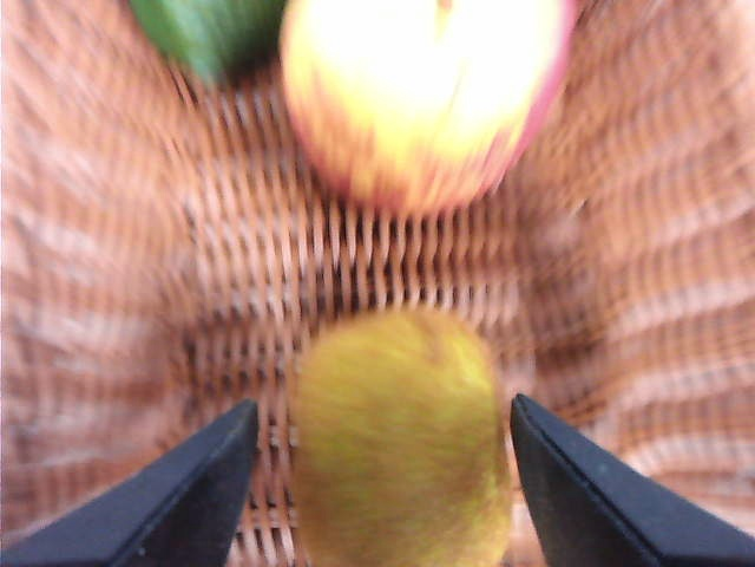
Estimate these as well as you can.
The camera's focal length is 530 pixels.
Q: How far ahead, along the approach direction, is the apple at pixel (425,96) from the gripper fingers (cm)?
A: 1.9 cm
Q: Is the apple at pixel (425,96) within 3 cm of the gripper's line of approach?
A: No
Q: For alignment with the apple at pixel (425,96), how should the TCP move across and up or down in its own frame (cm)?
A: Right by 0.7 cm, up by 6.8 cm
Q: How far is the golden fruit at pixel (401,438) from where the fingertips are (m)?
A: 0.008 m
